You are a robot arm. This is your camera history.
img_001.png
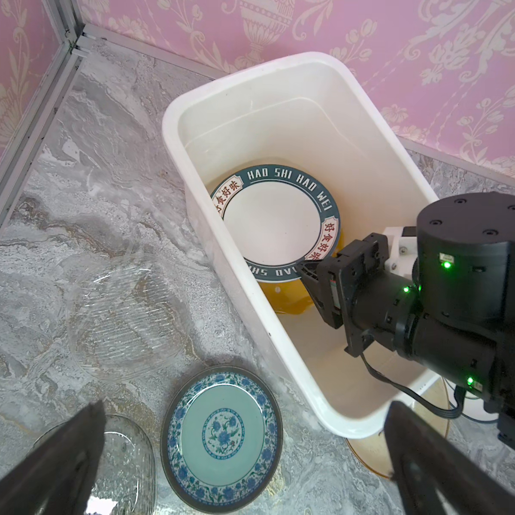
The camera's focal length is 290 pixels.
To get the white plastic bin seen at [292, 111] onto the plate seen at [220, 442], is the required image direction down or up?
down
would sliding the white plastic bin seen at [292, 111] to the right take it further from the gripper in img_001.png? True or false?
true
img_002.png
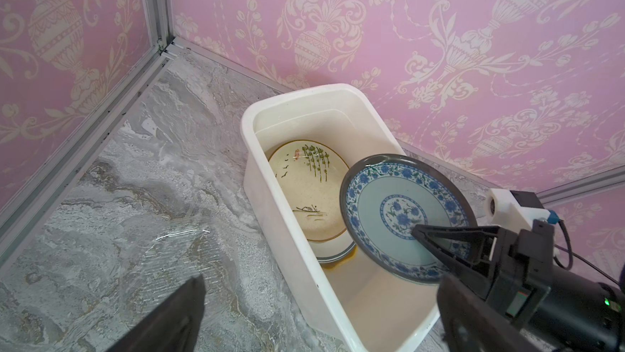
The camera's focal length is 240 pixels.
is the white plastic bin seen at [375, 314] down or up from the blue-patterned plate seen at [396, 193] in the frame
down
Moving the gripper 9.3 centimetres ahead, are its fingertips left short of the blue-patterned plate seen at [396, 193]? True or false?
true
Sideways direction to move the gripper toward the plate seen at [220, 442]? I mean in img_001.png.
left
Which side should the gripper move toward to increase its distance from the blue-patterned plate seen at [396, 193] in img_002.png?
left
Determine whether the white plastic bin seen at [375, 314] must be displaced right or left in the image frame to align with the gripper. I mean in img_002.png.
left
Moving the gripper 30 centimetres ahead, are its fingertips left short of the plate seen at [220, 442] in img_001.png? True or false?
false
